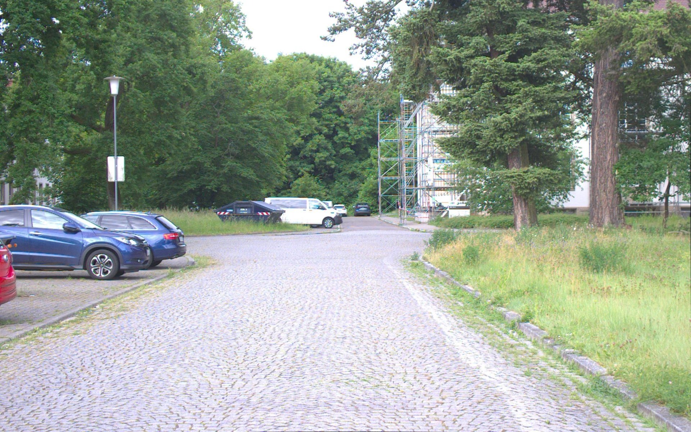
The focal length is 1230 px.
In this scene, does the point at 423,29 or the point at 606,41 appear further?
the point at 423,29

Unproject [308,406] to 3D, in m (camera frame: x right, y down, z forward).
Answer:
(-0.26, 1.47, 9.41)

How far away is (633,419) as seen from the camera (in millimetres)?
9064

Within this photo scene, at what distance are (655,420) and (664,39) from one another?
23603 mm

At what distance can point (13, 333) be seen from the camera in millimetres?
15878

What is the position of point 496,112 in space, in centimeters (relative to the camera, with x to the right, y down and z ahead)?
(470, -301, 3776)

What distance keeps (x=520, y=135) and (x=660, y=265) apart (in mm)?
14018

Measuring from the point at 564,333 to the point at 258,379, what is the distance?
12.8ft

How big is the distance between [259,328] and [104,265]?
11701 mm

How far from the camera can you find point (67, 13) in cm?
4511

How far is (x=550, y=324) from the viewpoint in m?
14.5

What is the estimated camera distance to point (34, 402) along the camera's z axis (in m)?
9.89

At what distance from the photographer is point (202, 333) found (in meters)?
14.8

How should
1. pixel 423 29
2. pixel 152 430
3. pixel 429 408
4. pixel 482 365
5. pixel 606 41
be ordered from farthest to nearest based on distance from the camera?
pixel 423 29
pixel 606 41
pixel 482 365
pixel 429 408
pixel 152 430

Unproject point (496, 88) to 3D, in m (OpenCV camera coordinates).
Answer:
(4.58, -3.65, 36.78)

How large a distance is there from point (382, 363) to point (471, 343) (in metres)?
2.05

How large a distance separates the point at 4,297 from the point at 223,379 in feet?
20.4

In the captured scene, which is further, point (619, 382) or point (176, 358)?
point (176, 358)

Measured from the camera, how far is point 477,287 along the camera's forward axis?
22.0m

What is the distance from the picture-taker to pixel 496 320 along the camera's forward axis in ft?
57.2

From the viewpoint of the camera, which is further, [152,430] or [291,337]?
[291,337]

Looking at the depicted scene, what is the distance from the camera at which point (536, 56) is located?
126ft

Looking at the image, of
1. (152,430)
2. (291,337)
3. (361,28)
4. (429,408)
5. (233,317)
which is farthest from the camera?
(361,28)
